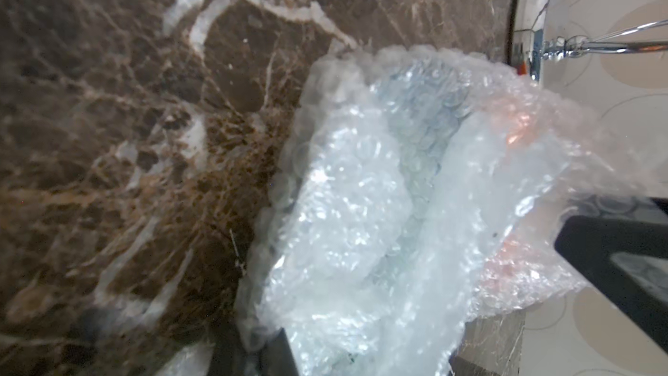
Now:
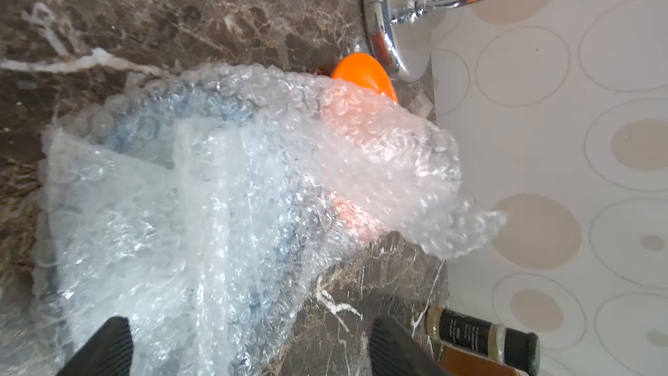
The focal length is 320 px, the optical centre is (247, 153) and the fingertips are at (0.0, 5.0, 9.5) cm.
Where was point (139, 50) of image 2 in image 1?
[345, 16]
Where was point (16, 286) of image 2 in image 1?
[204, 252]
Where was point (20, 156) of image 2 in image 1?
[235, 102]
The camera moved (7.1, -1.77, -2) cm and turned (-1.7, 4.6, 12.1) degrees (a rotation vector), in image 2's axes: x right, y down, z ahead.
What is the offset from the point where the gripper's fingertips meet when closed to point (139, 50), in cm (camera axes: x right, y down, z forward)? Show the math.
Match in image 1: (345, 16)
Lens distortion: small
With the camera's turn undone = (345, 16) rotated by (1.7, -4.6, -12.1) degrees = (287, -8)
Shift in x = 287 − 139 = 148 px
Pixels from centre = 287 − 247 = 40 px
Depth = (focal length × move right − pixels from centre × move ahead) ÷ shift = (320 × 7.1 − 40 × (-2)) ÷ 148 = (2272 − (-80)) ÷ 148 = 2352 ÷ 148 = 15.9 cm
Right of the camera ≈ -5.4 cm
Down from the camera ≈ -4.8 cm
From the fingertips = (right, down, depth) − fingertips = (-5.4, -4.8, 15.9) − (0.0, 5.0, 9.5) = (-5.4, -9.8, 6.4) cm
If I closed now, would that point be between the fingertips? no
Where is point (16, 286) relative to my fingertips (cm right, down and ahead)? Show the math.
Match in image 1: (204, 252)
Lens distortion: small
With the camera's turn undone = (204, 252) rotated by (1.7, -4.6, -12.1) degrees = (199, 252)
Shift in x = 199 − 16 = 183 px
Pixels from centre = 199 − 247 = -48 px
Depth = (focal length × move right − pixels from centre × move ahead) ÷ shift = (320 × 7.1 − (-48) × (-2)) ÷ 183 = (2272 − 96) ÷ 183 = 2176 ÷ 183 = 11.9 cm
Right of the camera ≈ -8.6 cm
Down from the camera ≈ 4.7 cm
From the fingertips = (right, down, depth) − fingertips = (-8.6, 4.7, 11.9) − (0.0, 5.0, 9.5) = (-8.6, -0.3, 2.4) cm
If I closed now, would that point be between the fingertips? no
